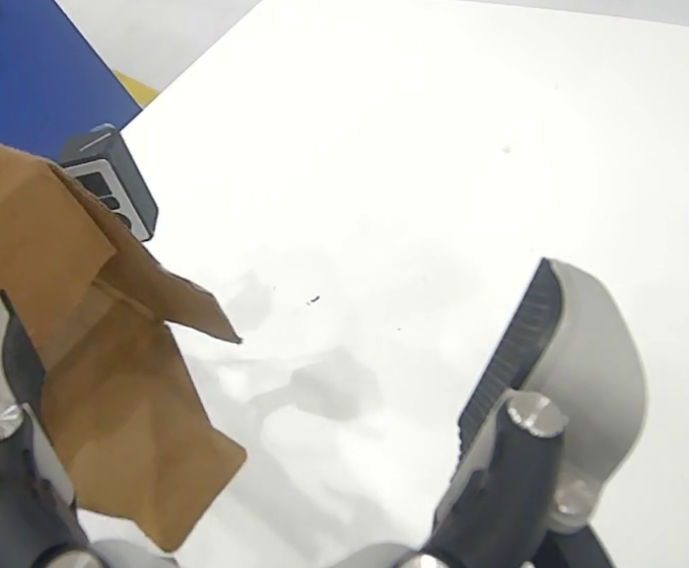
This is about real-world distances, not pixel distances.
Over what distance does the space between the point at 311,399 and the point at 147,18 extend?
307.8cm

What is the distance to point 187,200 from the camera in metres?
0.539

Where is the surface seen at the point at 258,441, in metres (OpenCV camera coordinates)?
(-0.062, 0.117, 0.365)

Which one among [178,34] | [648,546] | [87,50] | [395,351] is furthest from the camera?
[178,34]

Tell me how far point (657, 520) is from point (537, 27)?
17.65 inches

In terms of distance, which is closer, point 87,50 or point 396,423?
point 396,423

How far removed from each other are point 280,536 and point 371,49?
526 mm

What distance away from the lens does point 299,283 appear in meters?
0.433

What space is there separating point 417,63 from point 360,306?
30.4 centimetres

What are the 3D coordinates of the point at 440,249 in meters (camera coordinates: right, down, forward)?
(0.077, -0.030, 0.412)

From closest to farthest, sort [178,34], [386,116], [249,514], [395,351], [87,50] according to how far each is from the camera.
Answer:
[249,514]
[395,351]
[386,116]
[87,50]
[178,34]

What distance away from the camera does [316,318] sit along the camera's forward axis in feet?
1.338

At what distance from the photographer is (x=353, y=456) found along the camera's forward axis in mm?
343

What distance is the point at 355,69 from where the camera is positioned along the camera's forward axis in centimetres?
57.5

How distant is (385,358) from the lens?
14.76 inches

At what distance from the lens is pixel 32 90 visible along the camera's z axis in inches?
47.22

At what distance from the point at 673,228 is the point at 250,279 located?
315mm

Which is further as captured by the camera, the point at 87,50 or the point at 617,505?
the point at 87,50

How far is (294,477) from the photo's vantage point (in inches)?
13.55

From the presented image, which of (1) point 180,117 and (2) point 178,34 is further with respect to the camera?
(2) point 178,34

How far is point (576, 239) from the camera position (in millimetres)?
385

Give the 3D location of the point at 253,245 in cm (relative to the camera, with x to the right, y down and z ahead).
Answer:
(-8.5, -3.9, 47.1)

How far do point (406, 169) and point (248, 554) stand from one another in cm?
34.3
